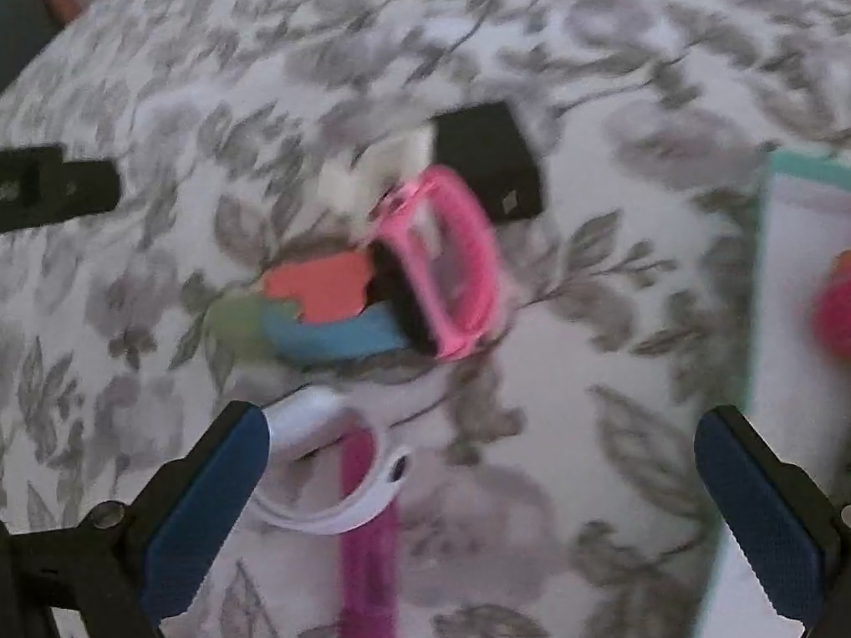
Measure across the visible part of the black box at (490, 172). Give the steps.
Real span: about 5.7 cm
Opposite edges: (459, 108), (514, 222)
Span in the image = sqrt((514 - 459)^2 + (222 - 108)^2) = 127 px
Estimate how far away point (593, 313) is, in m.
0.194
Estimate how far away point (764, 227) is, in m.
0.167
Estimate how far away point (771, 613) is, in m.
0.121
